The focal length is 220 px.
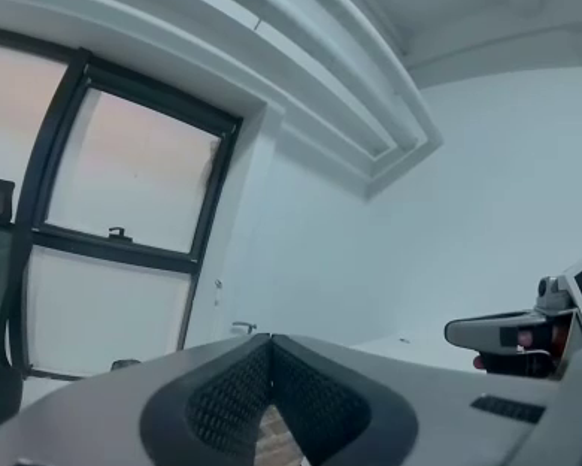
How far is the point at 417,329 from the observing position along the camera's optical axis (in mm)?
1255

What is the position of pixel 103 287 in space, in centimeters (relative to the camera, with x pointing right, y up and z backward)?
(-95.7, -29.3, -92.8)

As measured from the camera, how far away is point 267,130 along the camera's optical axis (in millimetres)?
1050

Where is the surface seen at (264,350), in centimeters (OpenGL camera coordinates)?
(-1.2, -5.5, -9.9)

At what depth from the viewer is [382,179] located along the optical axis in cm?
164.2

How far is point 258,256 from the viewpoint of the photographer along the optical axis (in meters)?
1.160

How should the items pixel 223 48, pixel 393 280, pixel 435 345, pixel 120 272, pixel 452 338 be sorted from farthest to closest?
1. pixel 393 280
2. pixel 435 345
3. pixel 120 272
4. pixel 223 48
5. pixel 452 338

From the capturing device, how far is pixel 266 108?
1038 mm

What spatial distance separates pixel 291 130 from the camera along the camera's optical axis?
3.922ft

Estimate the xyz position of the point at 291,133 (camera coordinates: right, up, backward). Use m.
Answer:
(0.010, 0.557, -1.198)

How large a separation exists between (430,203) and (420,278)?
47.9 cm

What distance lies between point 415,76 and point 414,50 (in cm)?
38.2

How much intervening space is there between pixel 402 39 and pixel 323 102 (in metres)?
1.305

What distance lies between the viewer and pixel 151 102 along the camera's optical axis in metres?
0.922

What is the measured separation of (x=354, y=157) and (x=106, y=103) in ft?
5.164

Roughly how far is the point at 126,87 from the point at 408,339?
207.9 cm

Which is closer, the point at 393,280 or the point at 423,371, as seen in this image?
the point at 423,371

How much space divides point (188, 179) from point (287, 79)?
0.795 m

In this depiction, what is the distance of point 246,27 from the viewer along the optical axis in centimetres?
78.2

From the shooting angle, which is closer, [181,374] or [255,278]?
[181,374]

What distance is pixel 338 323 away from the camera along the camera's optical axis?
1612mm

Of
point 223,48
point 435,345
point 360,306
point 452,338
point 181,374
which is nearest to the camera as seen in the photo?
point 181,374
